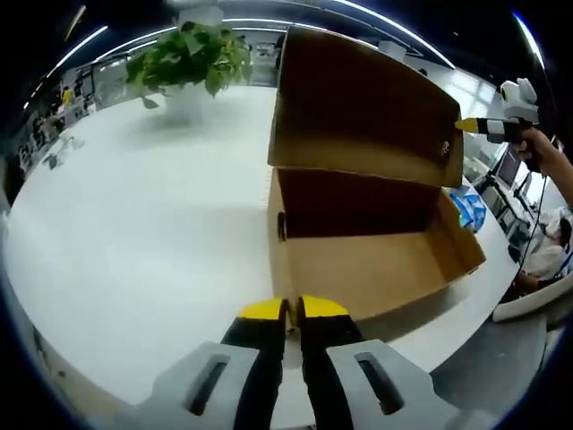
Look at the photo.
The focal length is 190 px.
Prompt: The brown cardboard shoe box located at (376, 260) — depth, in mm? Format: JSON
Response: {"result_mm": 237}

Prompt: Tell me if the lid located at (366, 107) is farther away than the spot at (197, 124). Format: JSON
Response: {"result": false}

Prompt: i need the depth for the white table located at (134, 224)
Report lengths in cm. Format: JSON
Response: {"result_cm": 20.9}

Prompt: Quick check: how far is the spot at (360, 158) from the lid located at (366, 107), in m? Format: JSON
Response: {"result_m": 0.065}

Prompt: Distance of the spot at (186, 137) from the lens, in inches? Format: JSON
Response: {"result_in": 15.2}

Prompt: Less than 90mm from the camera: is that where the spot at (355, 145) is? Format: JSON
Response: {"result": false}

